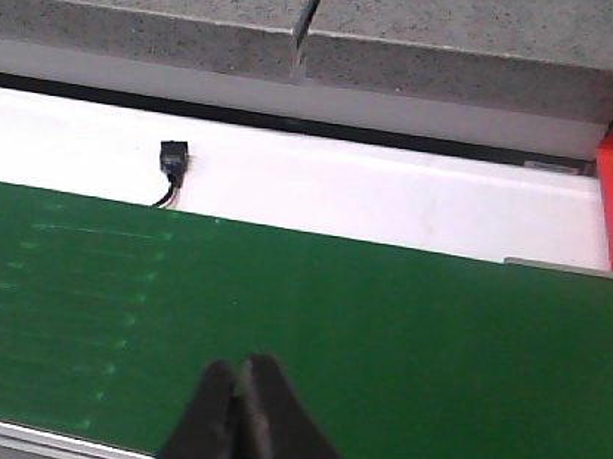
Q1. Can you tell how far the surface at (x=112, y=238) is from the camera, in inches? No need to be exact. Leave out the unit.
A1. 16

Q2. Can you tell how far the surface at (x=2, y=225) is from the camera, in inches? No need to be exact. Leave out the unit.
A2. 16

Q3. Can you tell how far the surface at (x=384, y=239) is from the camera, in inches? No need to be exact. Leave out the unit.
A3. 20

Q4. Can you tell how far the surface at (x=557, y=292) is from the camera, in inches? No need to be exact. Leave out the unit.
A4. 15

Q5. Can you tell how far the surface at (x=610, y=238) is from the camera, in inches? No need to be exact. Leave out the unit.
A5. 19

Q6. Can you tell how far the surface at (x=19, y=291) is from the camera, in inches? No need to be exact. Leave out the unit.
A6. 14

